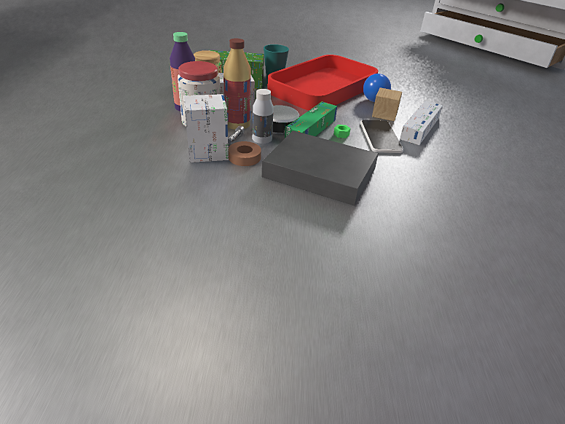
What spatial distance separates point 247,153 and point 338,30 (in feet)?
3.42

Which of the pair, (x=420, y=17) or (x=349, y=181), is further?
(x=420, y=17)

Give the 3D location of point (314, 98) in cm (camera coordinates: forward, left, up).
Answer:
(104.4, -7.8, 27.8)

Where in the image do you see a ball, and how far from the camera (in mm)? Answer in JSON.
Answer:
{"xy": [375, 85], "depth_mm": 1082}

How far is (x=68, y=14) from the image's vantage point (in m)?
1.61

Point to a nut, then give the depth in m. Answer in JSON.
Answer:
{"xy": [341, 131], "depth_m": 0.951}

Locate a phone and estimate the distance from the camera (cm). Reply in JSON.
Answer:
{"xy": [381, 136], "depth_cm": 96.0}

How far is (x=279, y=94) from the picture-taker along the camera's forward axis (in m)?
1.10

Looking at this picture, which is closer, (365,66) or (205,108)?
(205,108)

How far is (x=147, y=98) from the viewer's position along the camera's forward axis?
1.07m

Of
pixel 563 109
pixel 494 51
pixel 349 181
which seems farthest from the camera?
pixel 494 51

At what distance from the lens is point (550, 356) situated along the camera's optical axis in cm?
53.3

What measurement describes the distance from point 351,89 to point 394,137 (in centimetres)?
23.8

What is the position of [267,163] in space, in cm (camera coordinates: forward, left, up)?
(79.2, 2.8, 9.0)

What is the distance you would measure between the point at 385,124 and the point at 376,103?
0.201ft

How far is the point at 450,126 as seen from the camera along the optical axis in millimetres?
1041

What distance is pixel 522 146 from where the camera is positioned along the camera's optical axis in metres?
0.98

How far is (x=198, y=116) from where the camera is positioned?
78.6cm

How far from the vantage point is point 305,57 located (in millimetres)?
1381

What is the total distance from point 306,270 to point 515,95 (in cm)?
97.7
